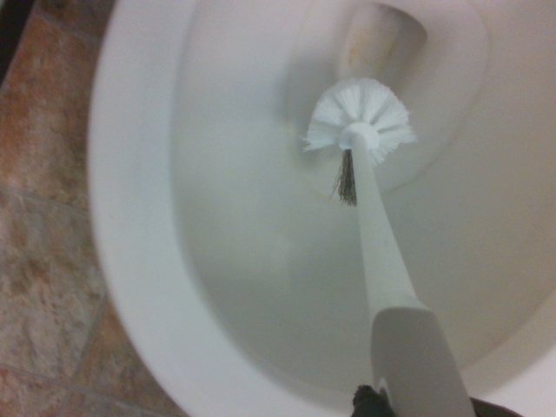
Could you estimate how far the bowl at <138, 226> is from the camera? Tell me briefly. Answer: The depth is 25.9 cm.
Between the point at <37, 281> and the point at <532, 238>, which is further from where the shot was taken? Tell me briefly. Answer: Farther: the point at <37, 281>
What is the distance between the camera and the point at <95, 50>? Tell me briefly. Answer: 63.1 cm or so.
How much further from the lens than the point at <187, 279> is the point at <80, 76>? Tell me briefly. Answer: About 36.3 cm.
Where along the depth axis is the point at <271, 274>, counting from the camera? Tell me briefly. Answer: That's 36.1 cm.
Quick one: depth of the point at <500, 72>? Tell me briefly. Answer: Depth: 44.6 cm.
what's the real distance the bowl at <138, 226> to the point at <532, 238>
Tell me briefly. Answer: They're about 26.2 cm apart.
